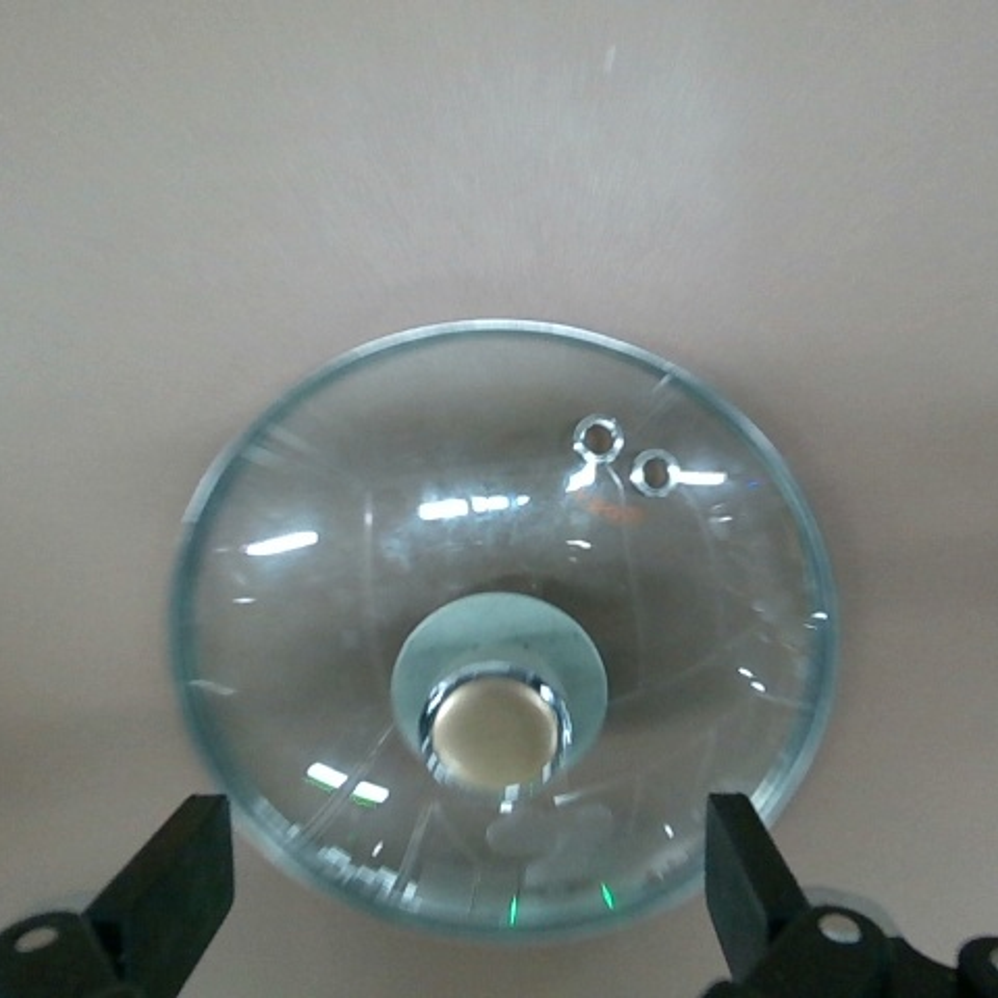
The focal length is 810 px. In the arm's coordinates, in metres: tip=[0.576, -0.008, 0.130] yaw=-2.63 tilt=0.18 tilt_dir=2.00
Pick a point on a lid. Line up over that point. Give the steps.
Lid: pixel (331, 564)
Where the gripper would land: (493, 632)
Error right in the picture ≈ -0.058 m
Error up in the picture ≈ 0.009 m
Picture right, in the arm's axes = (cos(yaw), sin(yaw)) = (cos(-2.63), sin(-2.63)) = (-0.872, -0.490)
Picture up, in the arm's axes = (-sin(yaw), cos(yaw)) = (0.490, -0.872)
Move = error right × picture right + error up × picture up = -0.058 × (-0.872, -0.490) + 0.009 × (0.490, -0.872) = (0.055, 0.021) m
Goal = tip + move = (0.576, -0.008) + (0.055, 0.021) = (0.631, 0.013) m
Length of the move = √(0.055² + 0.021²) = 0.059 m
Lined up before the move (within 0.02 m)? 0.059 ≥ 0.02, so no
